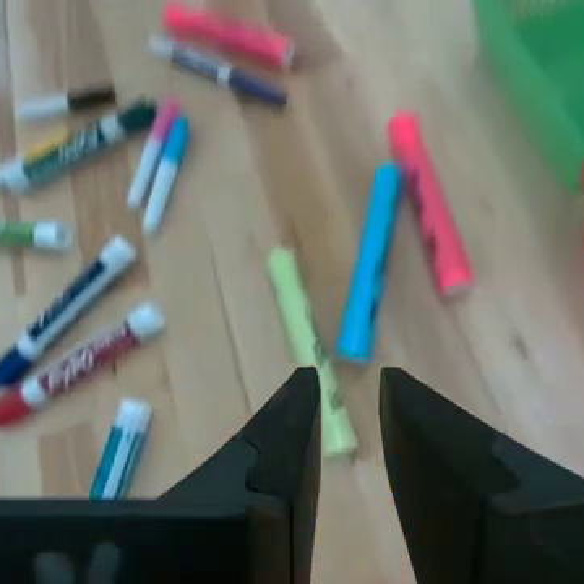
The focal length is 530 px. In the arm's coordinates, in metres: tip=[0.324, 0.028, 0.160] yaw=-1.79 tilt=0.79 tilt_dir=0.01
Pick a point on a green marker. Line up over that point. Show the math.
Green marker: pixel (338, 443)
Going straight down, the gripper lands at: (397, 466)
Offset right in the picture ≈ -0.027 m
Offset up in the picture ≈ 0.009 m
Picture right, in the arm's axes = (cos(yaw), sin(yaw)) = (cos(-1.79), sin(-1.79)) = (-0.217, -0.976)
Picture up, in the arm's axes = (-sin(yaw), cos(yaw)) = (0.976, -0.217)
Move = offset right × picture right + offset up × picture up = -0.027 × (-0.217, -0.976) + 0.009 × (0.976, -0.217) = (0.015, 0.024) m
Goal = tip + move = (0.324, 0.028) + (0.015, 0.024) = (0.339, 0.052) m
Length of the move = √(0.015² + 0.024²) = 0.028 m
Lined up already (within 0.02 m)? 0.028 ≥ 0.02, so no
